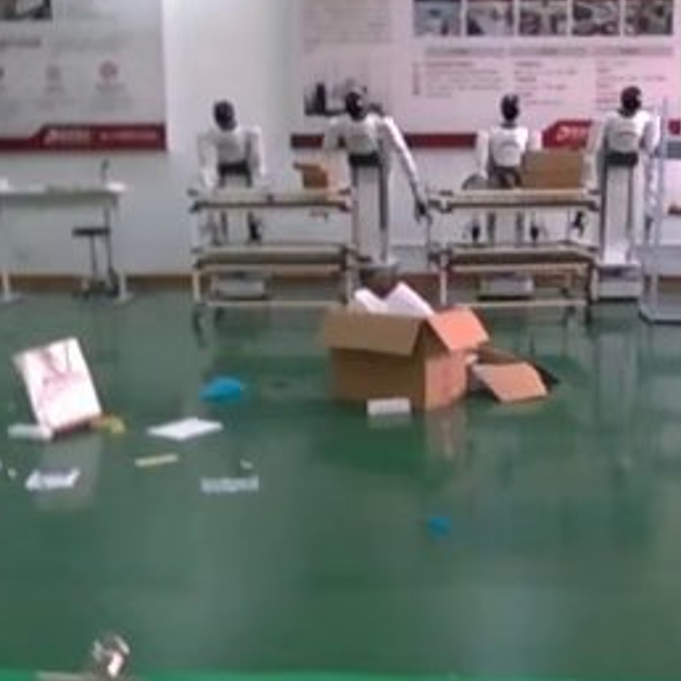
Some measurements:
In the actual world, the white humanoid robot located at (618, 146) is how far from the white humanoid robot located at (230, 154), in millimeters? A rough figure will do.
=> 2662 millimetres
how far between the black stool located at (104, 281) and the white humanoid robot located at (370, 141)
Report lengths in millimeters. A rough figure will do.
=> 2281 millimetres
